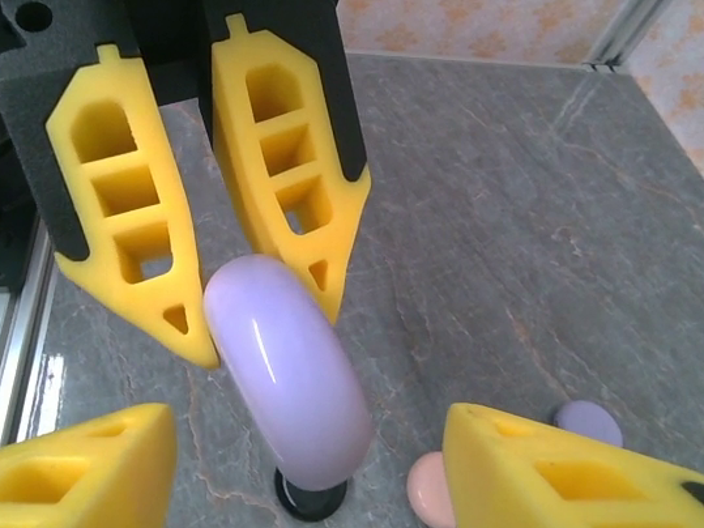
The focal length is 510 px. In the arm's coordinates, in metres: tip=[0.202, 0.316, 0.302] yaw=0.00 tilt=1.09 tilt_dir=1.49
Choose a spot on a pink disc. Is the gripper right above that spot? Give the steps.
Pink disc: at (434, 493)
Where the gripper would land: (311, 428)
Offset right in the picture ≈ 0.125 m
Offset up in the picture ≈ 0.036 m, after correcting for the viewing angle (in raw pixels, the point is below the landing spot)
Picture right, in the arm's axes = (cos(yaw), sin(yaw)) = (cos(0.00), sin(0.00)) = (1.000, 0.000)
Picture up, in the arm's axes = (-sin(yaw), cos(yaw)) = (0.000, 1.000)
Move = offset right × picture right + offset up × picture up = 0.125 × (1.000, 0.000) + 0.036 × (0.000, 1.000) = (0.125, 0.036) m
Goal = tip + move = (0.202, 0.316) + (0.125, 0.036) = (0.327, 0.352) m
Distance to move = √(0.125² + 0.036²) = 0.130 m
Lined up (within 0.02 m)? 0.130 ≥ 0.02, so no
